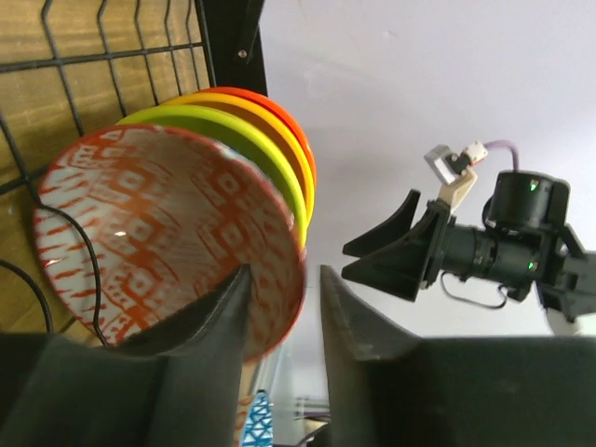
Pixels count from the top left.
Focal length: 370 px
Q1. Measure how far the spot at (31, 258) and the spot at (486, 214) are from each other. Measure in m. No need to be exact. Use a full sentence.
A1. The distance from the spot at (31, 258) to the spot at (486, 214) is 0.44 meters.

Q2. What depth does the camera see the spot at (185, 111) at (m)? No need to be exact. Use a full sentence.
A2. In this image, the depth of the spot at (185, 111) is roughly 0.16 meters.

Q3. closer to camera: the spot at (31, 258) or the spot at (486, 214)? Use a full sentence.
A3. From the camera's viewpoint, the closer of the spot at (31, 258) and the spot at (486, 214) is the spot at (31, 258).

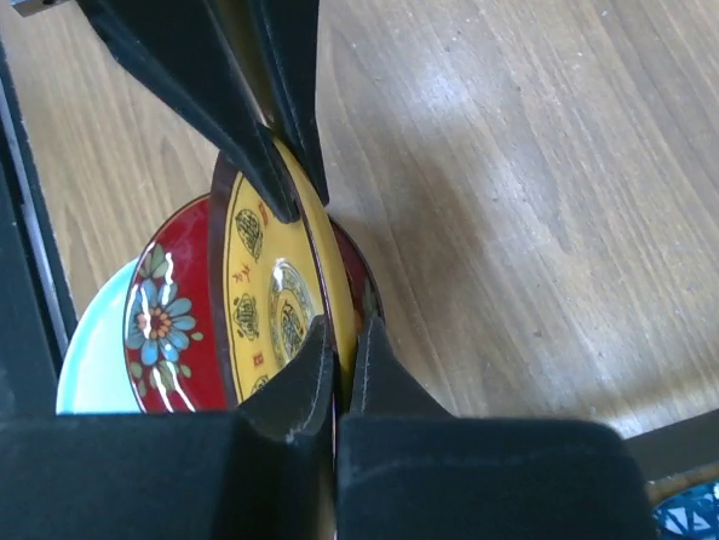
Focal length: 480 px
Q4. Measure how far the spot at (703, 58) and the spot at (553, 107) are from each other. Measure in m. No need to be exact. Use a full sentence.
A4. The distance from the spot at (703, 58) to the spot at (553, 107) is 0.07 meters.

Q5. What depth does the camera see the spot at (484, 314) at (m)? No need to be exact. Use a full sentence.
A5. In this image, the depth of the spot at (484, 314) is roughly 0.26 meters.

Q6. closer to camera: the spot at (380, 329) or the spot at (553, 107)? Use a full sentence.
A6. From the camera's viewpoint, the closer of the spot at (380, 329) and the spot at (553, 107) is the spot at (380, 329).

